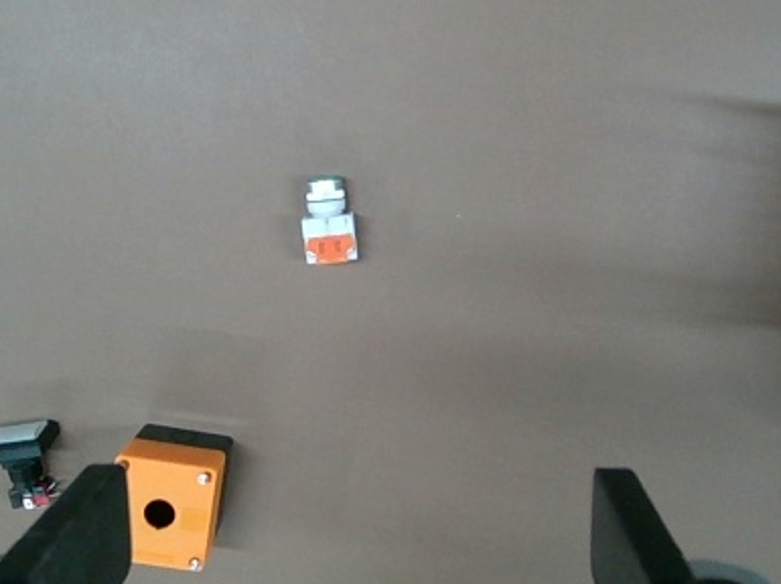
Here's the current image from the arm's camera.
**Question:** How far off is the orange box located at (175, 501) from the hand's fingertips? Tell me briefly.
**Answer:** Around 44.1 cm to the orange box located at (175, 501).

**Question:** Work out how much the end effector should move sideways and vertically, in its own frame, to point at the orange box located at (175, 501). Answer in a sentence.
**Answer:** Aligning the claw with the orange box located at (175, 501) in the gripper frame takes 15.6 cm to the left and 17.3 cm down.

